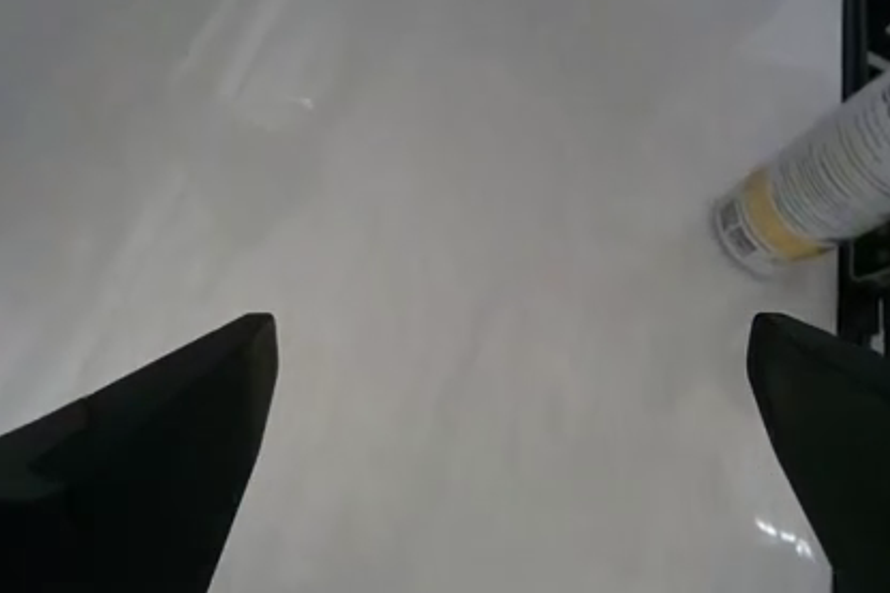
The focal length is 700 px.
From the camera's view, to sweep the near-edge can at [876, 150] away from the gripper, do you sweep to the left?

No.

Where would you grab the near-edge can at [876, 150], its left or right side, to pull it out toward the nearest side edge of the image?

Right.

